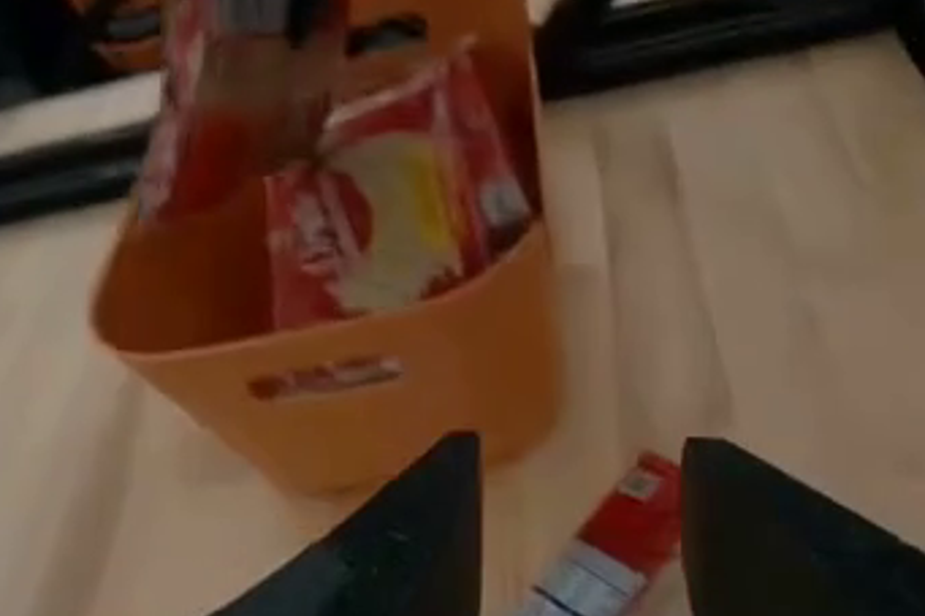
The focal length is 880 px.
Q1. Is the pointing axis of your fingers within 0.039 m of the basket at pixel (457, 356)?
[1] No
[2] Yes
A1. 1

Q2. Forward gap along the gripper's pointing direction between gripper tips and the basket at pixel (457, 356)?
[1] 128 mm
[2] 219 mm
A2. 2

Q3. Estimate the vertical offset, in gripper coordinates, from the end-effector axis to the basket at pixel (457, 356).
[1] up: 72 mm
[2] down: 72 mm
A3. 2

